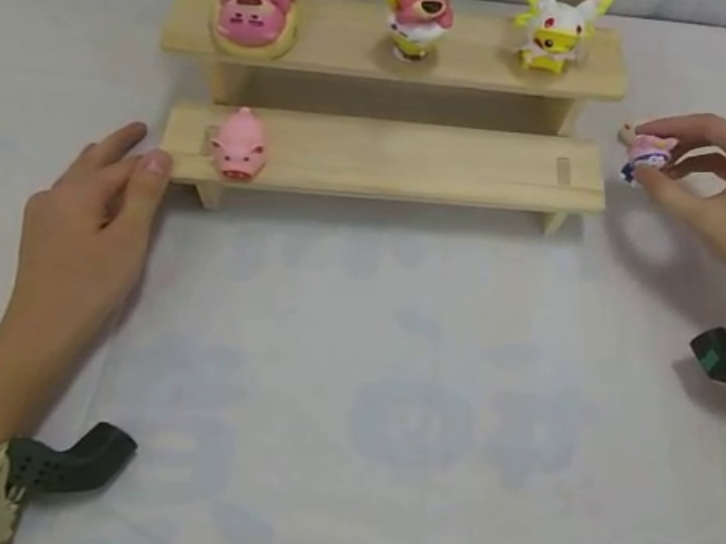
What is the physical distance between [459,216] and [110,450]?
0.26 metres

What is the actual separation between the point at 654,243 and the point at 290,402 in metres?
0.28

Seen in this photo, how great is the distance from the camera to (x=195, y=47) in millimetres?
466

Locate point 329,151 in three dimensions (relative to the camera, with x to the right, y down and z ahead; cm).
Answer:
(-2.3, -8.9, 50.4)

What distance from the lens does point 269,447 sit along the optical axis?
1.584 ft

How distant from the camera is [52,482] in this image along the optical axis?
17.50 inches

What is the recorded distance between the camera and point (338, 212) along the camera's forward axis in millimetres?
540

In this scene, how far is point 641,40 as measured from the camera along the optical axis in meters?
0.64

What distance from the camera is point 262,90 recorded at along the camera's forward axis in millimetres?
577

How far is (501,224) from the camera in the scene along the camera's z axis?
0.54 metres

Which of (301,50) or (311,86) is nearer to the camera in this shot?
(301,50)

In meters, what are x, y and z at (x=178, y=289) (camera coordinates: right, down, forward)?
(-0.117, 0.010, 0.520)

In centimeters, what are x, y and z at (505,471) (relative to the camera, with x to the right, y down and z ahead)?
(8.9, 13.5, 47.4)

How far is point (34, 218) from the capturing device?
475 mm

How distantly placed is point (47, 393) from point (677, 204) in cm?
38.5

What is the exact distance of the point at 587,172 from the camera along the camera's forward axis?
1.655 feet

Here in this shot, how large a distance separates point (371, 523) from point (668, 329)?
9.41 inches

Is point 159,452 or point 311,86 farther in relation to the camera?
point 311,86

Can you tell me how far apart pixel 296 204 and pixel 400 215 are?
73 millimetres

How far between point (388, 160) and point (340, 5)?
4.81 inches
